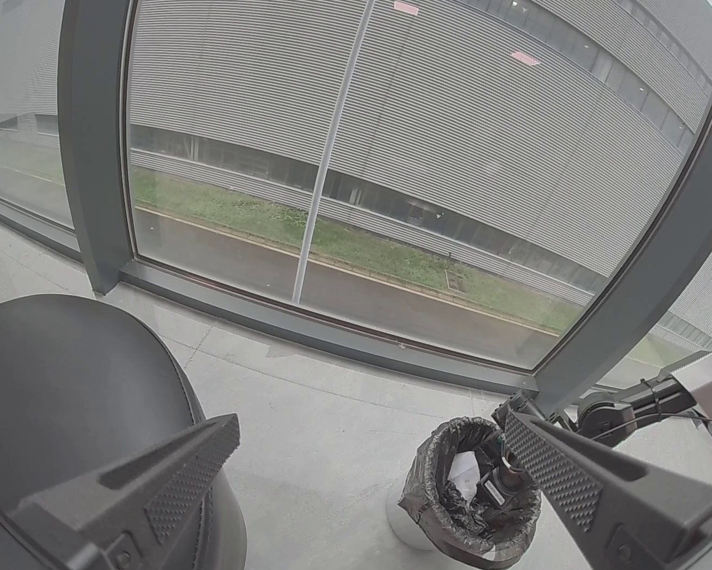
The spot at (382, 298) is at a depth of 75.6 cm.
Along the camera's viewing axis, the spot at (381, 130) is 52.5 cm out.
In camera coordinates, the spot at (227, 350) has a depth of 69.5 cm.
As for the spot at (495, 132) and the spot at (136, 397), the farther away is the spot at (495, 132).
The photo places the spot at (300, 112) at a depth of 51.9 cm.
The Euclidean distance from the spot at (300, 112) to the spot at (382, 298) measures 49.3 cm.
